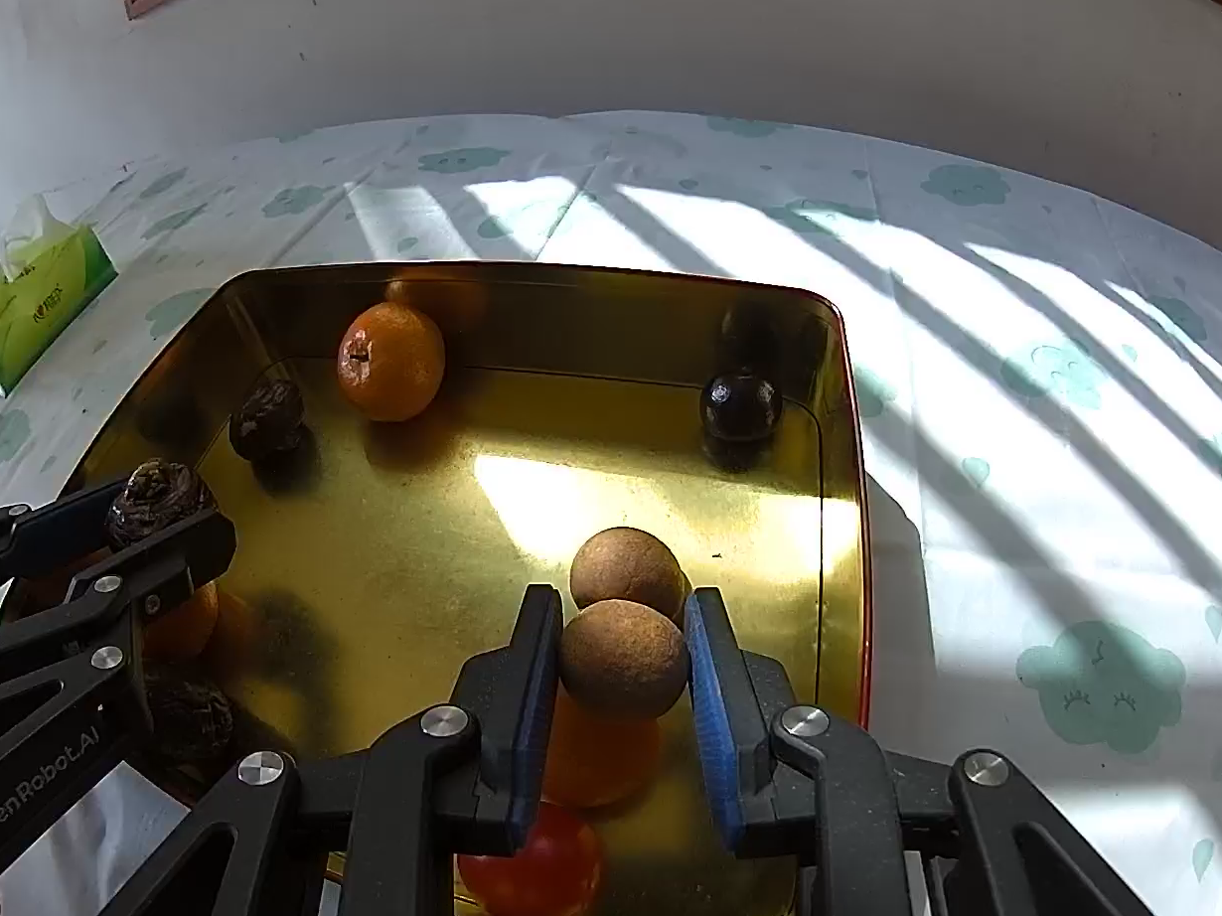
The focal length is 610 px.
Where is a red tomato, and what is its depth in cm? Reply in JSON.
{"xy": [544, 884], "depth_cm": 9.7}
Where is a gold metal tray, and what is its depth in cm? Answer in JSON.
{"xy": [395, 561], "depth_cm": 17.9}
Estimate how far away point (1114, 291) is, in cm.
26.2
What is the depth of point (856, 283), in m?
0.263
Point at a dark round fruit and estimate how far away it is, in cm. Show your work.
Pixel: (743, 404)
Opposite edges: (700, 407), (781, 407)
Apparent span = 781 − 700 = 81 px
Physical span ≈ 2.6 cm
Depth = focal length × physical span / apparent span = 610 × 2.6 / 81 = 19.6 cm
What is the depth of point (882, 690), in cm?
14.5
